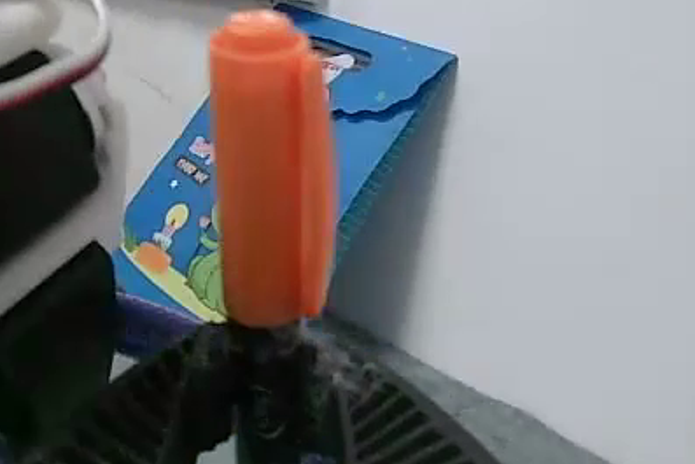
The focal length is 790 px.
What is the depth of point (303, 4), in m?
0.62
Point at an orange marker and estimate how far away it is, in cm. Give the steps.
Position in the image: (268, 167)
Opposite edges: (266, 12), (285, 324)
Size in the image = √((285 - 266)² + (324 - 12)²) = 313 px
Actual size ≈ 4.6 cm
Distance from the camera = focal length · actual size / size in the image = 790 · 4.6 / 313 = 11.6 cm
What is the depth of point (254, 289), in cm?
11.7
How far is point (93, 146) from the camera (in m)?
0.12
